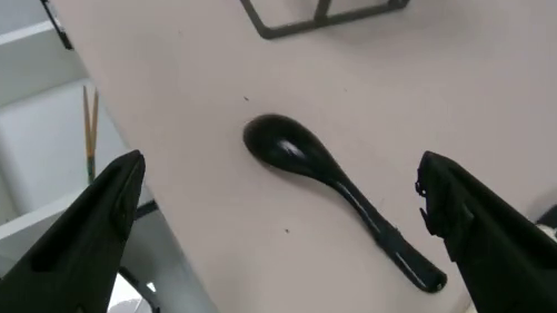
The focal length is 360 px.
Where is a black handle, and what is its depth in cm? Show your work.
Position in the image: (420, 271)
Edges: (334, 185), (439, 288)
Size in the image = sqrt((439 - 334)^2 + (288 - 185)^2) = 147 px
Real size: about 9.6 cm
Depth = focal length * real size / size in the image = 360 * 9.6 / 147 = 23.5 cm
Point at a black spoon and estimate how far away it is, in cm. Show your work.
Position in the image: (285, 145)
Edges: (253, 120), (445, 274)
Size in the image = sqrt((445 - 253)^2 + (274 - 120)^2) = 246 px
Real size: about 16.4 cm
Depth = focal length * real size / size in the image = 360 * 16.4 / 246 = 24.0 cm
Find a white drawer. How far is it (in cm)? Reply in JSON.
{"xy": [0, 84], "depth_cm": 64.3}
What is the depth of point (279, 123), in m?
0.247
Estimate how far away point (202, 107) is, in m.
0.265
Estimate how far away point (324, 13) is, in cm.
30.0
